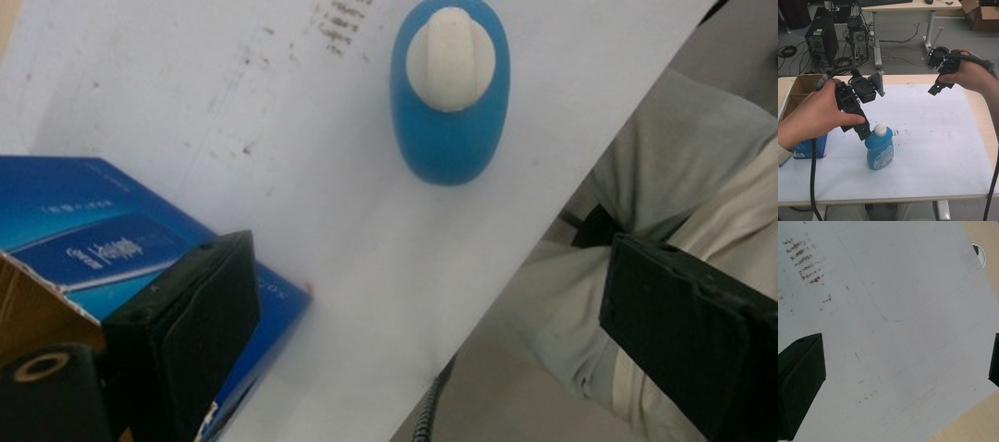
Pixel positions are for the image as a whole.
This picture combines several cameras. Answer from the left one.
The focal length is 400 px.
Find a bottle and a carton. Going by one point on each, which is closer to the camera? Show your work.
Bottle: at (450, 102), depth ≈ 14.9 cm
Carton: at (100, 242), depth ≈ 27.3 cm
Depths: 14.9 < 27.3
Closer: bottle
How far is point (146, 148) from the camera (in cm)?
36.8
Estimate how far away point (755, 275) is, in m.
0.357
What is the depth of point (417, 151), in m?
0.180
